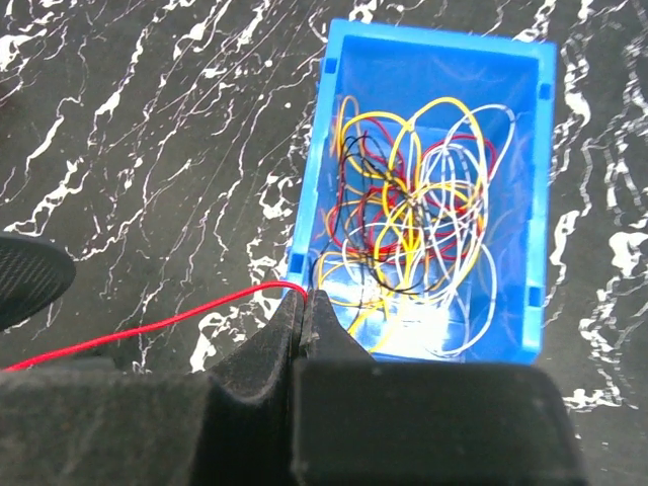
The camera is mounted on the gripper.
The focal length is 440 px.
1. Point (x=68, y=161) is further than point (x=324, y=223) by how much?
3.2 inches
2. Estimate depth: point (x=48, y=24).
17.3 inches
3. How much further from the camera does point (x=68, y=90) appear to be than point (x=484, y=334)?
4.4 inches
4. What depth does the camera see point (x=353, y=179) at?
15.1 inches
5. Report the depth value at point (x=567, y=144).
15.5 inches
